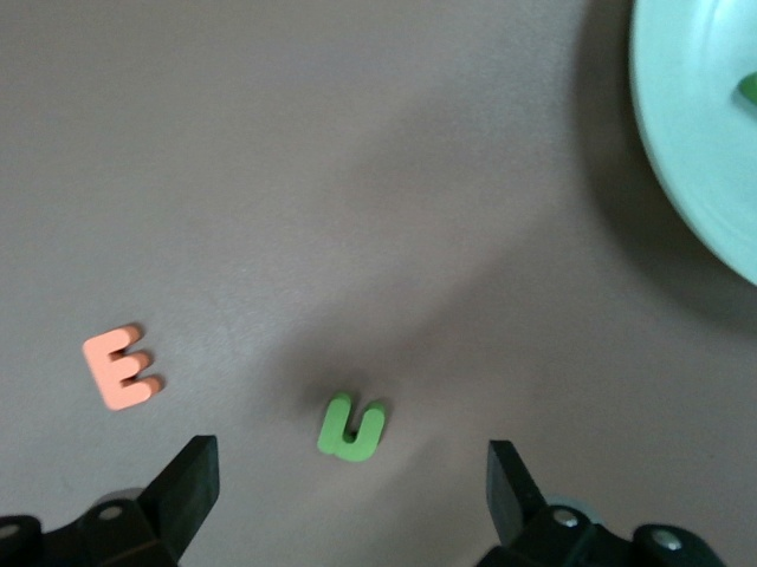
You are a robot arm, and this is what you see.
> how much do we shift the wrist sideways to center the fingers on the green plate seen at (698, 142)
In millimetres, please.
129 millimetres right
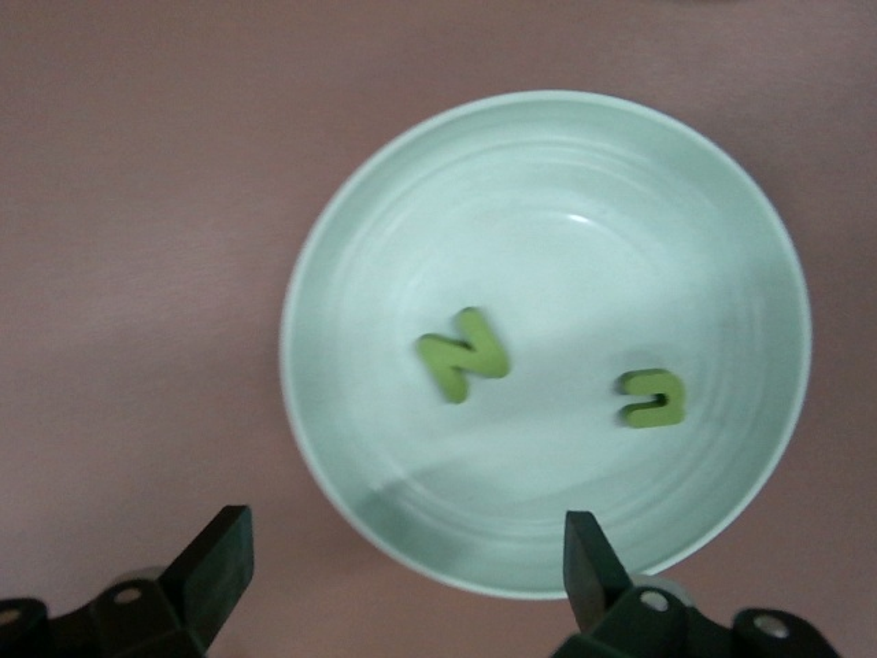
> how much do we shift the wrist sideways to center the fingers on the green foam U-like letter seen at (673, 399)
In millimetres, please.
105 millimetres right
